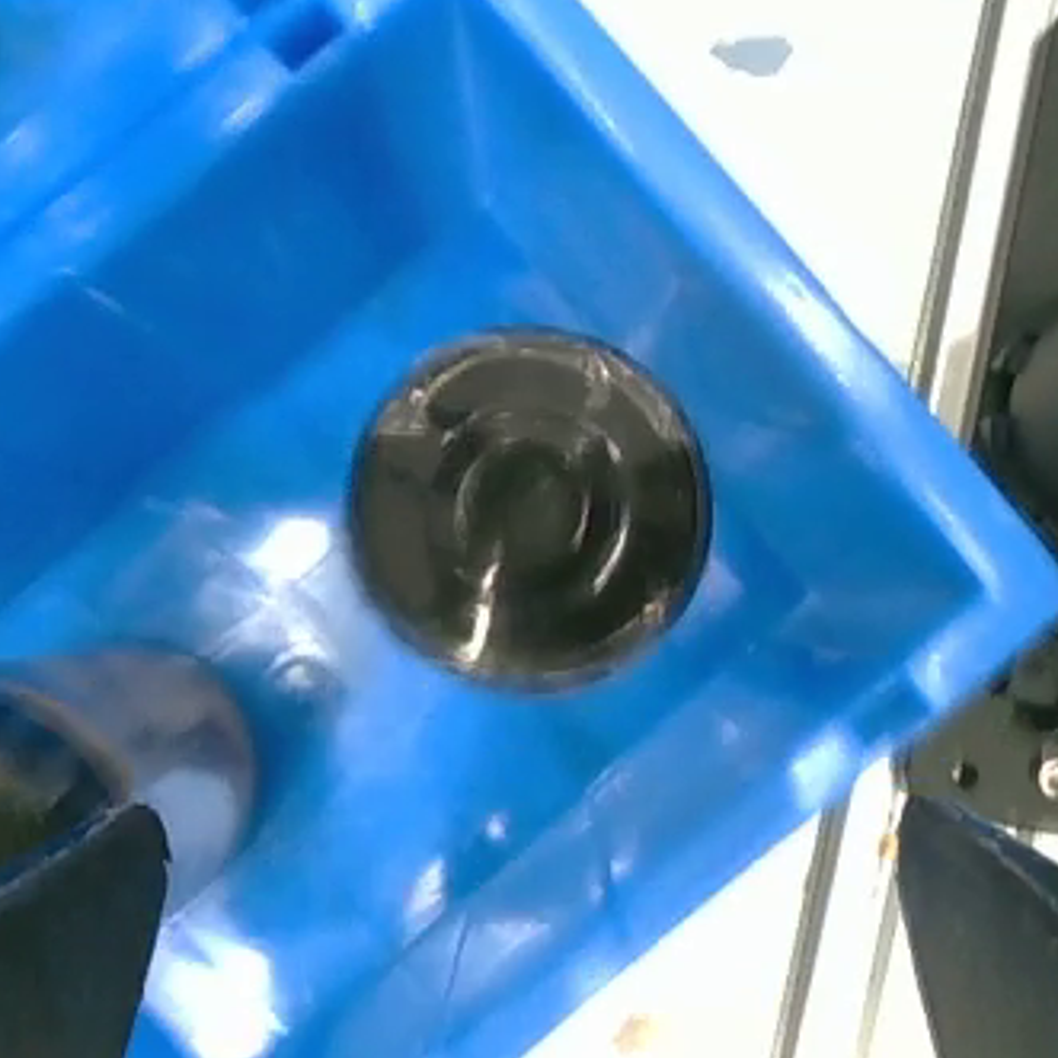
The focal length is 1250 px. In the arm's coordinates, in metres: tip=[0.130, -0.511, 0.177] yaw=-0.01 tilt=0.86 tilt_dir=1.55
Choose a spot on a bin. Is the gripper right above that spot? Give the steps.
Bin: pixel (839, 445)
Where the gripper would land: (550, 729)
Offset right in the image ≈ 0.048 m
Offset up in the image ≈ 0.053 m
Image right, in the arm's axes = (cos(yaw), sin(yaw)) = (cos(-0.01), sin(-0.01)) = (1.000, -0.010)
Image up, in the arm's axes = (-sin(yaw), cos(yaw)) = (0.010, 1.000)
Move = offset right × image right + offset up × image up = 0.048 × (1.000, -0.010) + 0.053 × (0.010, 1.000) = (0.049, 0.053) m
New position = tip + move = (0.130, -0.511) + (0.049, 0.053) = (0.179, -0.458) m
Length of the move = √(0.049² + 0.053²) = 0.072 m
Lined up (within 0.02 m)? 0.072 ≥ 0.02, so no
